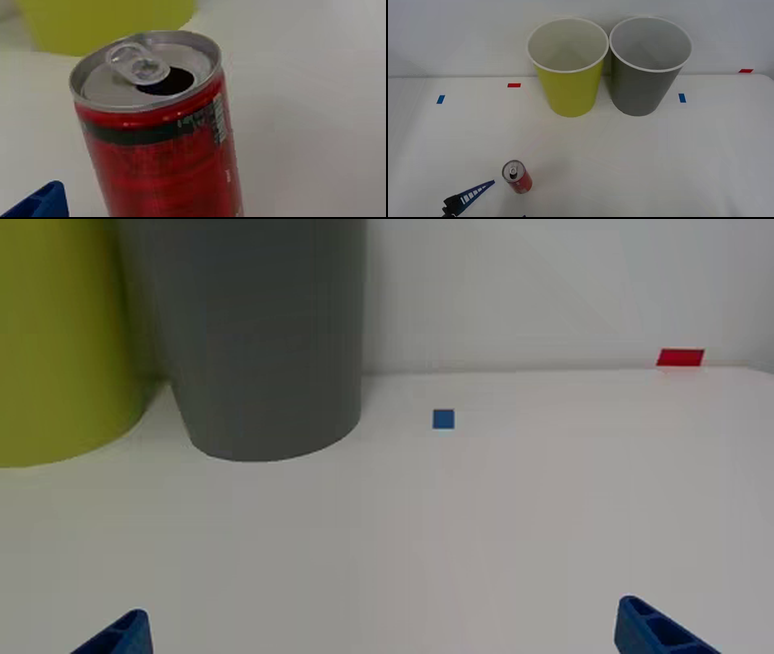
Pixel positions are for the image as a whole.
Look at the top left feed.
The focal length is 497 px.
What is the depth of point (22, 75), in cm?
39.1
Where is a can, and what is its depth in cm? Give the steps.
Pixel: (167, 170)
Endpoints: (101, 188), (235, 157)
Apparent span = √((235 - 101)² + (188 - 157)²) = 138 px
Physical span ≈ 4.9 cm
Depth = focal length × physical span / apparent span = 497 × 4.9 / 138 = 17.6 cm
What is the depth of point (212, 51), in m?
0.179
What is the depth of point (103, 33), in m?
0.405
